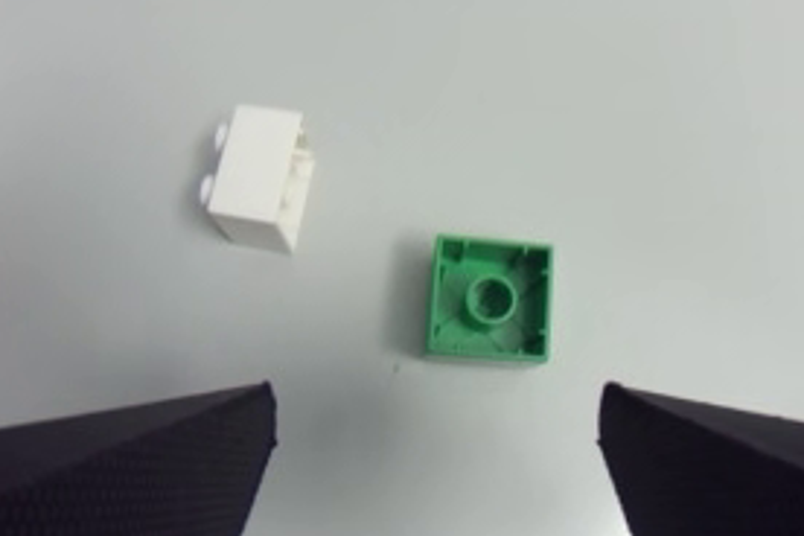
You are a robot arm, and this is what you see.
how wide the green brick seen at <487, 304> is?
Around 3.3 centimeters, I'd say.
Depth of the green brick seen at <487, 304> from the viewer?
The depth is 18.0 centimeters.
